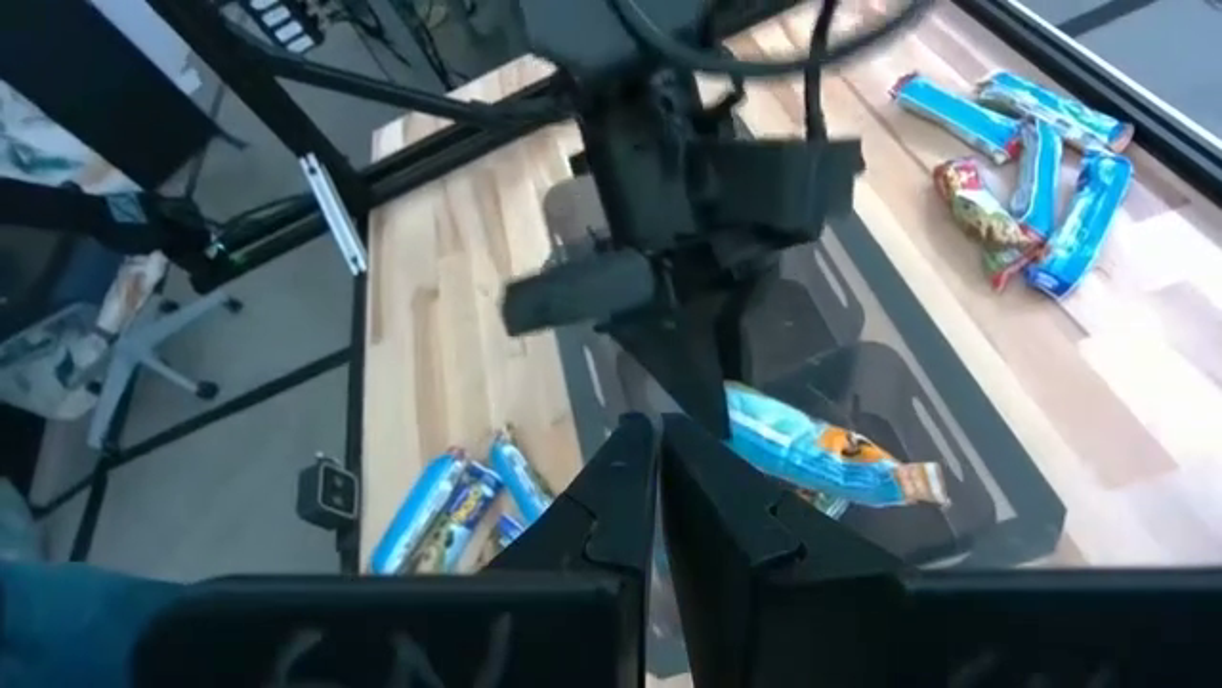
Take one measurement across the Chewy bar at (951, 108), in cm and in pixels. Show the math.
True size ≈ 12.5 cm
Edges: (901, 78), (1017, 148)
Size in pixels = √((1017 − 901)² + (148 − 78)²) = 135 px
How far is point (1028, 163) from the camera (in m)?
0.49
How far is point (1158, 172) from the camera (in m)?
0.47
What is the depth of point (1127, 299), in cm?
43.0
